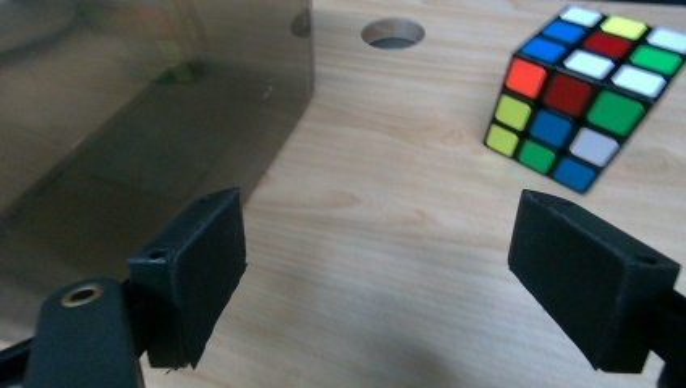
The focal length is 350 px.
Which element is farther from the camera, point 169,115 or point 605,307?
point 169,115

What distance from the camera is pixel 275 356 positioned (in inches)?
5.28

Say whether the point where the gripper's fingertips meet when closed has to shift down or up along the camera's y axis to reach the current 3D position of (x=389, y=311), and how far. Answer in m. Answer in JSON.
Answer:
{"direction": "down", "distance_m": 0.041}

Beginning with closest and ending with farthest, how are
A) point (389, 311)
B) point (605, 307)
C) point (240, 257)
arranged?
1. point (605, 307)
2. point (240, 257)
3. point (389, 311)

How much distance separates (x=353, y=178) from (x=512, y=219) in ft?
0.261

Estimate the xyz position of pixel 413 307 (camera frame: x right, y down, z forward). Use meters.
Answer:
(0.029, 0.046, 0.142)

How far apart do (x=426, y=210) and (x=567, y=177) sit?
7.0 cm

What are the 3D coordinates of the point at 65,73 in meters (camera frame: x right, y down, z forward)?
(-0.068, -0.030, 0.086)

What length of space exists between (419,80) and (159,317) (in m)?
0.217

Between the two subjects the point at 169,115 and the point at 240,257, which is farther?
the point at 169,115

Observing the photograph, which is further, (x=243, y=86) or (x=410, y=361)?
(x=243, y=86)

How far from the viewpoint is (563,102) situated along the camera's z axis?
0.149m

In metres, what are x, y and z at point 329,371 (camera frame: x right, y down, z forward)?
(-0.005, 0.066, 0.130)

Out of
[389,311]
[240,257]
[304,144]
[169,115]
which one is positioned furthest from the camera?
[304,144]

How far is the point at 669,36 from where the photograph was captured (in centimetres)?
15.1

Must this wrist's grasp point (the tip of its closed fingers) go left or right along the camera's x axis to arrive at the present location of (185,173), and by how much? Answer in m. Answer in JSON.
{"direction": "left", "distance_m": 0.064}

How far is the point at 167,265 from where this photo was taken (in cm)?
6.0

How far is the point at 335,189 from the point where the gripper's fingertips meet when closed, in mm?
72

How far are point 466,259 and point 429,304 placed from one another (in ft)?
0.090

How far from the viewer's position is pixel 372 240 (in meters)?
0.163

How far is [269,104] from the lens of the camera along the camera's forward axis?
178 mm

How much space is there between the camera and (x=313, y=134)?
21.0 cm

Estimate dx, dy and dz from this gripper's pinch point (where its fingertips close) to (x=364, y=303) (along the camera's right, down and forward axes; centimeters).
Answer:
(0.0, 3.8, 3.2)

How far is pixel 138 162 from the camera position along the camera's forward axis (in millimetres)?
113

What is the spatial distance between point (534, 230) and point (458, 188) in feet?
0.316

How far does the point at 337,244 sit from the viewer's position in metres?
0.162

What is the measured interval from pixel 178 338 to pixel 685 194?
21.9 cm
